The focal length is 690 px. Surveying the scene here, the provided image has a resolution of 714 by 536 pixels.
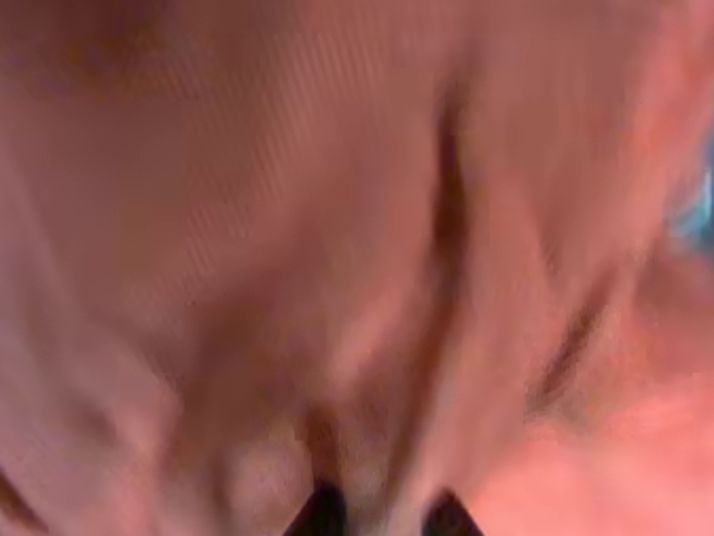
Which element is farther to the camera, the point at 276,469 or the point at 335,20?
the point at 276,469

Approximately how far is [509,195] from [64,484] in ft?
0.229

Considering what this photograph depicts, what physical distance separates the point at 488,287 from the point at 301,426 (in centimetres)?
3.0

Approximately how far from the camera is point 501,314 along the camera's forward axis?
0.077 m

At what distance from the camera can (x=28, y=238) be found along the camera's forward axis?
0.266 ft

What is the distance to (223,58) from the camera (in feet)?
0.231

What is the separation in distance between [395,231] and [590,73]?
26mm

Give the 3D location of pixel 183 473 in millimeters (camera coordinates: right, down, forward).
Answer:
(-23, 27, 92)

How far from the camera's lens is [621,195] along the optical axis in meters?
0.072

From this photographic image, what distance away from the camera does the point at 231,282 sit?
0.081 meters

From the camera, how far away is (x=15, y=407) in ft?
0.300

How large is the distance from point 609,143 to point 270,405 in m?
0.050

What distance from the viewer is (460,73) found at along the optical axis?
69 millimetres

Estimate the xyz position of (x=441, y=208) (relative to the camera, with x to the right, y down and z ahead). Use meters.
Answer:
(0.009, -0.006, 0.075)

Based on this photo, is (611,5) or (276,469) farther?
(276,469)

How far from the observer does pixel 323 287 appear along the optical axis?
0.080 metres

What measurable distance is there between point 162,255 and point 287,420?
0.084 ft

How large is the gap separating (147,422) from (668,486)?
0.218ft

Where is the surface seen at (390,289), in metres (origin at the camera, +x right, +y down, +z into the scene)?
(0.004, 0.002, 0.079)

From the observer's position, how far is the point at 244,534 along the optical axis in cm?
9.5
